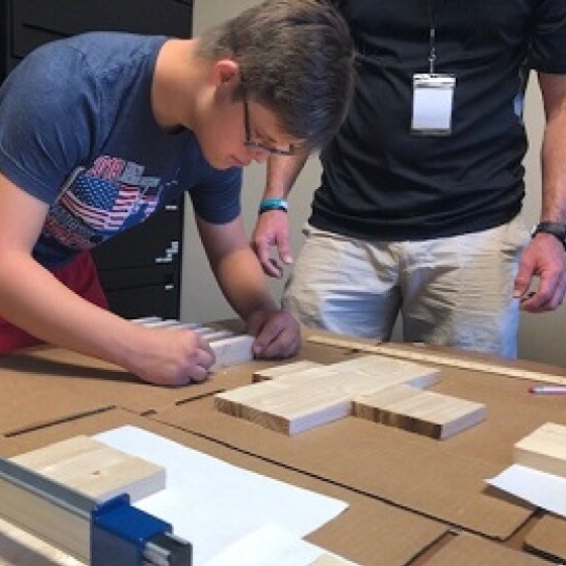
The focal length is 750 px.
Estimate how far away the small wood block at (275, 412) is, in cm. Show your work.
Edge pixels: (215, 400), (349, 414)
Real span ≈ 16.3 cm
Span in the image = √((349 − 215)² + (414 − 400)²) = 135 px
Depth = focal length × real span ÷ span in the image = 750 × 16.3 ÷ 135 = 90.6 cm
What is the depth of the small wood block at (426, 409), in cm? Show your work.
Edge pixels: (361, 396), (475, 425)
Real span ≈ 14.2 cm
Span in the image = √((475 − 361)² + (425 − 396)²) = 118 px
Depth = focal length × real span ÷ span in the image = 750 × 14.2 ÷ 118 = 90.3 cm
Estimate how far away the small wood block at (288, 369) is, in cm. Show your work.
Edge pixels: (252, 381), (322, 364)
Real span ≈ 10.4 cm
Span in the image = √((322 − 252)² + (381 − 364)²) = 72 px
Depth = focal length × real span ÷ span in the image = 750 × 10.4 ÷ 72 = 108.3 cm
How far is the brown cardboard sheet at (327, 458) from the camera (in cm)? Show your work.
Edge pixels: (186, 403), (527, 520)
Real span ≈ 37.4 cm
Span in the image = √((527 − 186)² + (520 − 403)²) = 361 px
Depth = focal length × real span ÷ span in the image = 750 × 37.4 ÷ 361 = 77.7 cm
